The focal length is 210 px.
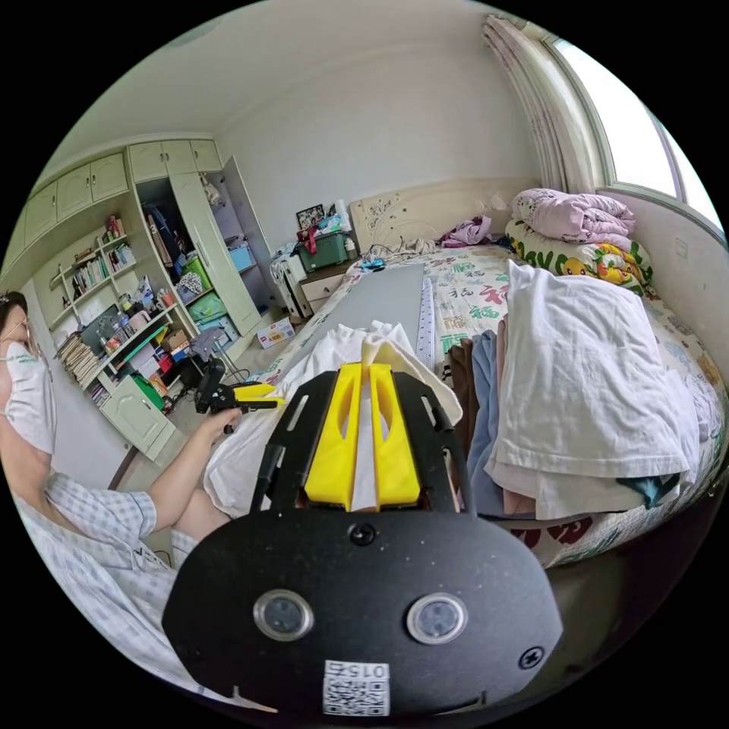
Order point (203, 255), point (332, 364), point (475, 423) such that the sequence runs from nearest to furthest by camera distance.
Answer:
point (475, 423), point (332, 364), point (203, 255)

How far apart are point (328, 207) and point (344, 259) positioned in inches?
28.67

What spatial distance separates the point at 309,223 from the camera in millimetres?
2224

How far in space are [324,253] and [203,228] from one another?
156.5 cm

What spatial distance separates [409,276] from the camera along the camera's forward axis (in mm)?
1358

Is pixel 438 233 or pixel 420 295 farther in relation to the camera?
pixel 438 233

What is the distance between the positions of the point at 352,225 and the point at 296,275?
2.900 feet

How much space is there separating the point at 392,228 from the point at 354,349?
201.3cm

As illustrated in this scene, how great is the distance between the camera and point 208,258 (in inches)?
75.82

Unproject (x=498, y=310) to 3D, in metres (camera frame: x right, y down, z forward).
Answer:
(0.538, -0.246, 0.734)

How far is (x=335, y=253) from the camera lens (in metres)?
2.12

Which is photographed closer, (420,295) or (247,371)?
(420,295)

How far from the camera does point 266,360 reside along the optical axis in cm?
217.4

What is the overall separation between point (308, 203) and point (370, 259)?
46.86 inches

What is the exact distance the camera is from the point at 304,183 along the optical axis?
74.87 inches

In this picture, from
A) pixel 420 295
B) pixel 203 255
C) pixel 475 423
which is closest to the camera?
pixel 475 423

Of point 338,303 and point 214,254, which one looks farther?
point 214,254

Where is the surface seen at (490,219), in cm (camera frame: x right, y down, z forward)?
(125.6, -150.7, 158.5)

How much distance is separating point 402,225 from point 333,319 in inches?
67.52

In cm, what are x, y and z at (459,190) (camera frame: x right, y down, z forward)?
(102.6, -192.7, 165.9)

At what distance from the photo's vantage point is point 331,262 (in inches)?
86.16

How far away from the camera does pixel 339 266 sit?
85.34 inches

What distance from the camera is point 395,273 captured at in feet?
4.86
